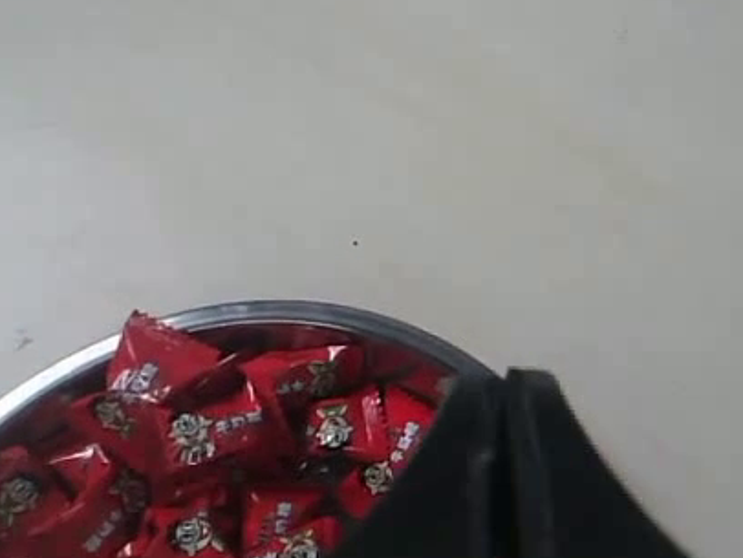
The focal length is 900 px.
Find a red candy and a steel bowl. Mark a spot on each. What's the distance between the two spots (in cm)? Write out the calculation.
Red candy: pixel (346, 425), depth ≈ 30.6 cm
Steel bowl: pixel (240, 324), depth ≈ 30.4 cm
Gap in the image plane ≈ 4.9 cm
Depth gap = 30.6 - 30.4 = 0.2 cm
Straight-line distance = √(gap in the image plane² + depth gap²) = √(4.9² + 0.2²) = 4.9 cm
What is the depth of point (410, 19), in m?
0.43
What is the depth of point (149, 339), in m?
0.29
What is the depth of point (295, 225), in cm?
36.6
